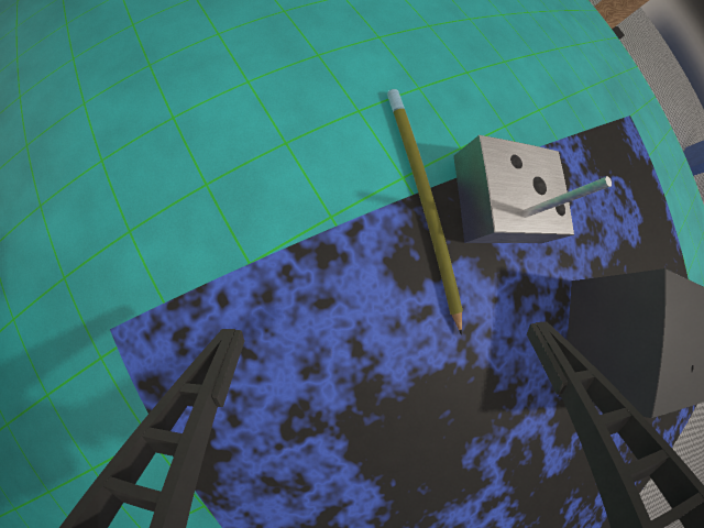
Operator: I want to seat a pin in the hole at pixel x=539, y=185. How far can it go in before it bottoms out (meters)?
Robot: 0.006 m
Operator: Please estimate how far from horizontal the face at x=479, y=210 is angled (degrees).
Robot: 90 deg
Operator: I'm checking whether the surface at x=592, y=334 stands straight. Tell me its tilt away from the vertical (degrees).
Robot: 0 deg
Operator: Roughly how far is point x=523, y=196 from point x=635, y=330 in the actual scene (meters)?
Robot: 0.103 m
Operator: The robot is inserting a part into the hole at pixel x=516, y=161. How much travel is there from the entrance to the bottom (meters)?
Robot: 0.005 m
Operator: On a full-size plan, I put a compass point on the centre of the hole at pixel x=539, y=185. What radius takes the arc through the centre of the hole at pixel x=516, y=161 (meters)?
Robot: 0.020 m
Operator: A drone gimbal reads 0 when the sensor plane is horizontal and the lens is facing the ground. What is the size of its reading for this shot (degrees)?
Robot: 15 deg
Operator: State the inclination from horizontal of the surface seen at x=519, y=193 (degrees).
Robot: 0 deg
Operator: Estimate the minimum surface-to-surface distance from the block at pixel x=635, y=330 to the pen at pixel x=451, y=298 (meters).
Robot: 0.091 m
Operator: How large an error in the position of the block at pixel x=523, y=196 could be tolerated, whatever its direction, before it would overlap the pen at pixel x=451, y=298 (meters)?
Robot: 0.015 m
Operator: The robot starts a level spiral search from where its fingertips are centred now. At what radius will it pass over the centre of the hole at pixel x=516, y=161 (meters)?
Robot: 0.125 m
